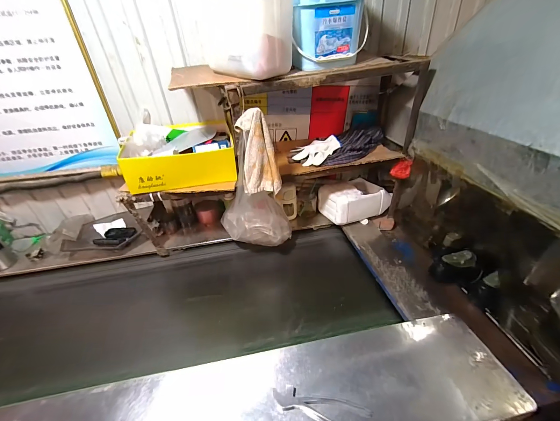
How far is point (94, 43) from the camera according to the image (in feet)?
2.667

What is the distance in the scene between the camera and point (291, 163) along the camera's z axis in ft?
3.065

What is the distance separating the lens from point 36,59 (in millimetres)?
807

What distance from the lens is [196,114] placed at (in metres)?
0.967

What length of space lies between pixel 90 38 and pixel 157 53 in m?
0.192

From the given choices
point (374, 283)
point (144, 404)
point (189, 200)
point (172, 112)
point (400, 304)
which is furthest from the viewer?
point (189, 200)

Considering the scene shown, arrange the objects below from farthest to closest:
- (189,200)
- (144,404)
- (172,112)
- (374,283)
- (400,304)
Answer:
(189,200), (172,112), (374,283), (400,304), (144,404)

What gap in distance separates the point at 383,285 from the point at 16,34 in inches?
52.54

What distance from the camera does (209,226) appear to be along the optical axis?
110.7 centimetres

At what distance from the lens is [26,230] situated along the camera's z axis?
1079mm

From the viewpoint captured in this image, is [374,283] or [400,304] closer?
[400,304]

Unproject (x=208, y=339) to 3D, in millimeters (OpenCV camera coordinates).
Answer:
(-203, 368, 738)

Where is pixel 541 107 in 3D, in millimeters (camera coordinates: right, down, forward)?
(539, -211, 533)

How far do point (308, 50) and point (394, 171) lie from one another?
504mm

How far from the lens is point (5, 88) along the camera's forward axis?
0.831 m

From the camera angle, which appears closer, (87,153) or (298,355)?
(298,355)

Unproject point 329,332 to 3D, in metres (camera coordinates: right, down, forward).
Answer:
(0.132, 0.327, 0.696)

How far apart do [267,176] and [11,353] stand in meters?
0.851

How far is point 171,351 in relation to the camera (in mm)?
711

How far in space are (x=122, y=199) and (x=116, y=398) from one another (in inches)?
20.96

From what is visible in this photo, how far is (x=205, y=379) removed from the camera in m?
0.581

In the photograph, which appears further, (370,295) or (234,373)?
(370,295)

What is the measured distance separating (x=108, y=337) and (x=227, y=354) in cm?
33.6
